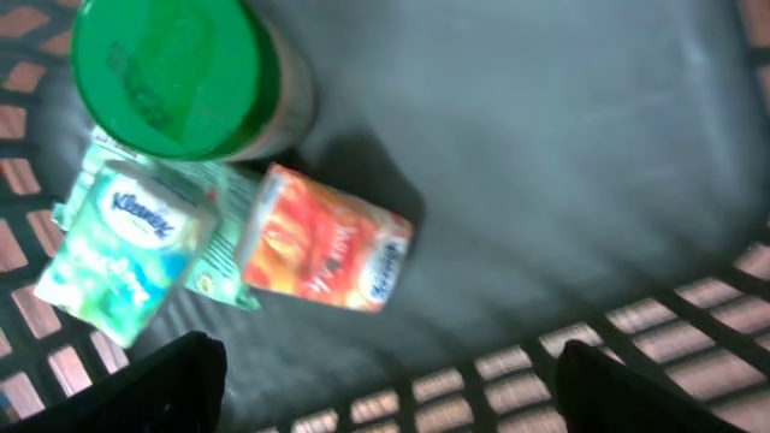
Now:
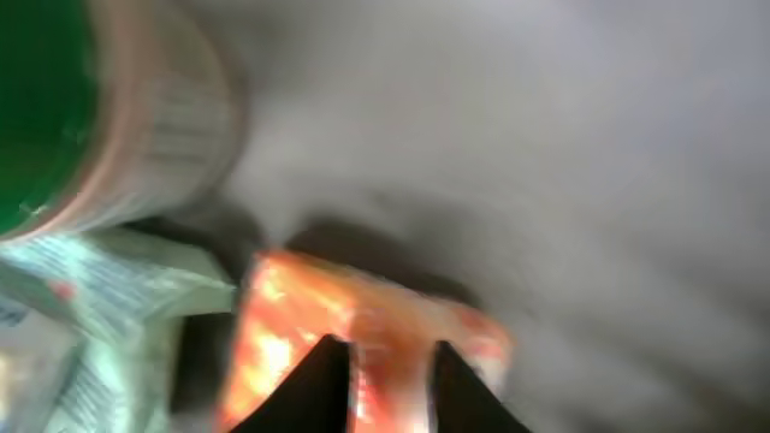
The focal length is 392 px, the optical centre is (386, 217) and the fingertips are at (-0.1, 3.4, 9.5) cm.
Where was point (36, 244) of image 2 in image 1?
[202, 166]
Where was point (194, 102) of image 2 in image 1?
[301, 100]
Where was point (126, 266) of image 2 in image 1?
[251, 182]
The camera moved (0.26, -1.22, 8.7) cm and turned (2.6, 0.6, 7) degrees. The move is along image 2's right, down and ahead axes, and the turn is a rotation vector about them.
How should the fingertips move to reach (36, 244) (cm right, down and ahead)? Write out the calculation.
In image 1: (202, 166)
Lens distortion: small
With the camera's turn undone = (202, 166) rotated by (-2.6, -0.6, -7) degrees = (194, 207)
Shift in x = 194 - 36 = 158 px
Pixels from centre = 194 - 386 = -192 px
Depth = (focal length · move right - pixels from centre · move ahead) / shift = (392 · 0.26 - (-192) · 8.7) / 158 = (101.92 - (-1670.4)) / 158 = 1772.32 / 158 = 11.2 cm
Right of the camera = (x - centre x) · depth / focal length = (36 - 386) · 11.2 / 392 = -10.0 cm
Down from the camera = (y - centre y) · depth / focal length = (244 - 217) · 11.2 / 392 = 0.8 cm
From the fingertips = (right, down, depth) - fingertips = (-10.0, 0.8, 11.2) - (-0.1, 3.4, 9.5) = (-9.9, -2.6, 1.7) cm
Is that point where the fingertips would close? no
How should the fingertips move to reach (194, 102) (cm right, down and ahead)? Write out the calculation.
In image 1: (301, 100)
Lens distortion: small
With the camera's turn undone = (301, 100) rotated by (-2.6, -0.6, -7) degrees = (285, 130)
Shift in x = 285 - 194 = 91 px
Pixels from centre = 285 - 386 = -101 px
Depth = (focal length · move right - pixels from centre · move ahead) / shift = (392 · 0.26 - (-101) · 8.7) / 91 = (101.92 - (-878.7)) / 91 = 980.62 / 91 = 10.8 cm
Right of the camera = (x - centre x) · depth / focal length = (194 - 386) · 10.8 / 392 = -5.3 cm
Down from the camera = (y - centre y) · depth / focal length = (102 - 217) · 10.8 / 392 = -3.2 cm
From the fingertips = (right, down, depth) - fingertips = (-5.3, -3.2, 10.8) - (-0.1, 3.4, 9.5) = (-5.2, -6.6, 1.3) cm
Is that point where the fingertips would close? no
